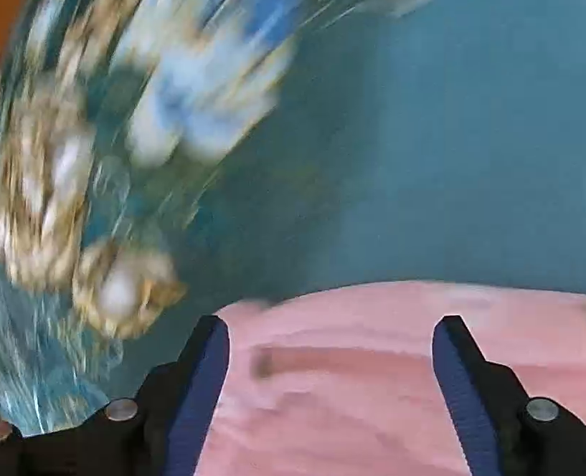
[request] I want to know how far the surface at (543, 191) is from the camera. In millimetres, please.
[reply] 230 mm
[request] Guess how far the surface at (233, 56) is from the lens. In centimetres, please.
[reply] 31.9 cm
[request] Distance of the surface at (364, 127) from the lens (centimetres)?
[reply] 27.6 cm
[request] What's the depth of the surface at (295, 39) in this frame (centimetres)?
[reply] 29.8 cm
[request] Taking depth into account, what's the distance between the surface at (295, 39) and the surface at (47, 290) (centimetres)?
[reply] 32.8 cm
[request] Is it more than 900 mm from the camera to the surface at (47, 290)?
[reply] No
